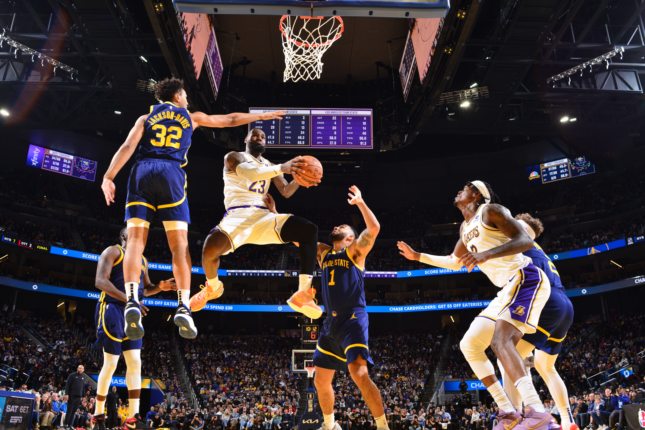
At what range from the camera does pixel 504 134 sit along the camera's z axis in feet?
74.3

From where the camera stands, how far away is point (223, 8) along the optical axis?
19.0ft

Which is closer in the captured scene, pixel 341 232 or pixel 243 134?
pixel 341 232

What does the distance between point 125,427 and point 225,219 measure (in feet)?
7.97

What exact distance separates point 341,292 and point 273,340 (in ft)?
78.2

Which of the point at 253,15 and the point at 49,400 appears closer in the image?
the point at 49,400

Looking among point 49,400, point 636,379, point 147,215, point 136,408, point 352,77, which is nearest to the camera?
point 147,215

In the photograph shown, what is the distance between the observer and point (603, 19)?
1626 cm

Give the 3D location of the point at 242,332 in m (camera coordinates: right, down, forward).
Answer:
(-4.85, 7.11, 29.72)

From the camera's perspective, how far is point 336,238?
5791 mm

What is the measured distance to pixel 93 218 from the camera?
96.0ft

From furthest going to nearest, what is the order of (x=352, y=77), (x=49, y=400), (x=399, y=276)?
(x=399, y=276) → (x=352, y=77) → (x=49, y=400)

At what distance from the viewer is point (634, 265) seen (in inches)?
1074

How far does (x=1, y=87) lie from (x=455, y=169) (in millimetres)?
25290

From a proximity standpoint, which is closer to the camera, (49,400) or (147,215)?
(147,215)

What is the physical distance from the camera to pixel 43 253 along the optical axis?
25.1 meters

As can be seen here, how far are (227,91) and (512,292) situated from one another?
17.4 metres

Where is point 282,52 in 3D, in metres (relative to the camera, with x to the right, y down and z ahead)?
(-1.67, -6.79, 20.64)

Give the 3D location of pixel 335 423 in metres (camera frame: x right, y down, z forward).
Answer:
(0.14, 2.26, 5.34)

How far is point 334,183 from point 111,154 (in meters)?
14.3

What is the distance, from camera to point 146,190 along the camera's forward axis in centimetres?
448

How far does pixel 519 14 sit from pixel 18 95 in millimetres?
18308

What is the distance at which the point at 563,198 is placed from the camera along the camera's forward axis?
30726mm
